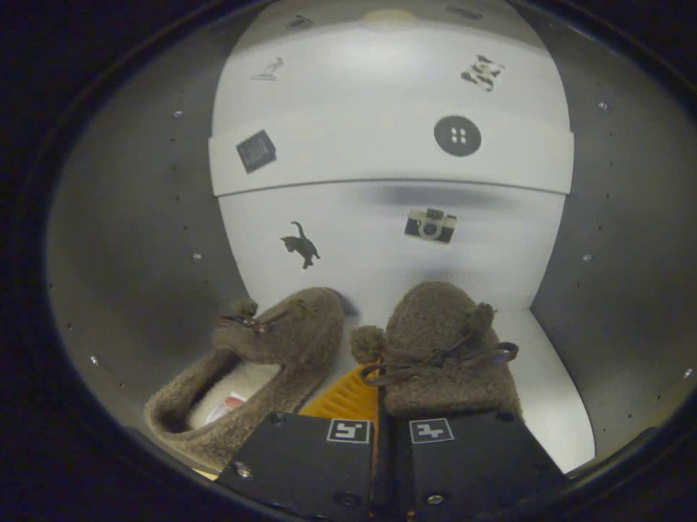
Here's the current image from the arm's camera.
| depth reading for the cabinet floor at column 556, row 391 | 11.2 cm. |
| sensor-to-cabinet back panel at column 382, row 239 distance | 21.7 cm. |
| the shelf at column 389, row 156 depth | 17.8 cm. |
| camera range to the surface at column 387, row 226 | 21.0 cm. |
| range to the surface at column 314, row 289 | 24.0 cm. |
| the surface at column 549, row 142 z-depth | 13.2 cm. |
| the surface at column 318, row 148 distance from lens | 18.5 cm. |
